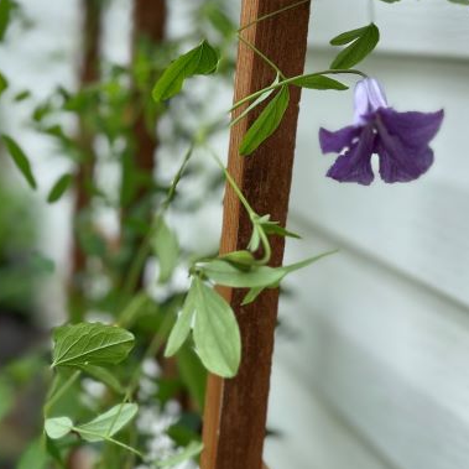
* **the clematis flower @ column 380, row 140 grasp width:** 0.045 meters
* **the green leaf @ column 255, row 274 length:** 0.051 meters
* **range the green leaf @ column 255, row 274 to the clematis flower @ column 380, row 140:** 0.075 meters
